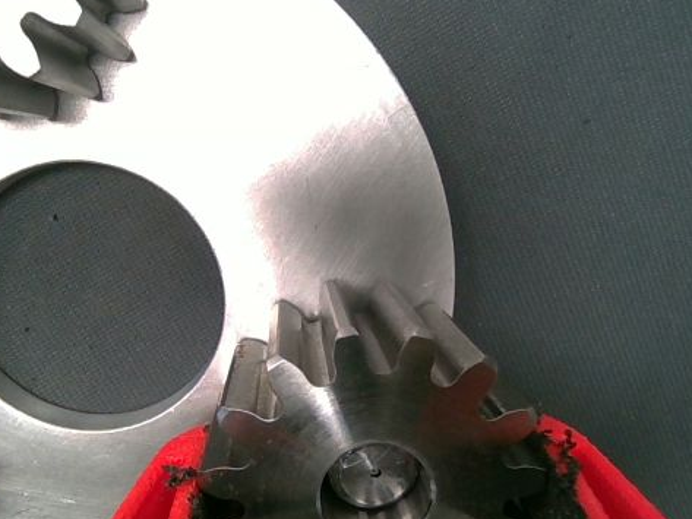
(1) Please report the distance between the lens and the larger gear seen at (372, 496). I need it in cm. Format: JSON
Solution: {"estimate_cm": 8.0}
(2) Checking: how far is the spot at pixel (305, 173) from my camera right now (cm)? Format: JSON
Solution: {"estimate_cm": 10.1}
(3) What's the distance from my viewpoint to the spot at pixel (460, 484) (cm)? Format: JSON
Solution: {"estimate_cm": 7.7}
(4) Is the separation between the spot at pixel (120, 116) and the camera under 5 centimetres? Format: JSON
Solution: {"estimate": false}
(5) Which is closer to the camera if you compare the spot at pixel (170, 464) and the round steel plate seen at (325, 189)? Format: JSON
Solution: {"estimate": "spot at pixel (170, 464)"}
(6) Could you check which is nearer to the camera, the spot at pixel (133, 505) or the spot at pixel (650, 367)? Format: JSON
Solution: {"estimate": "spot at pixel (133, 505)"}
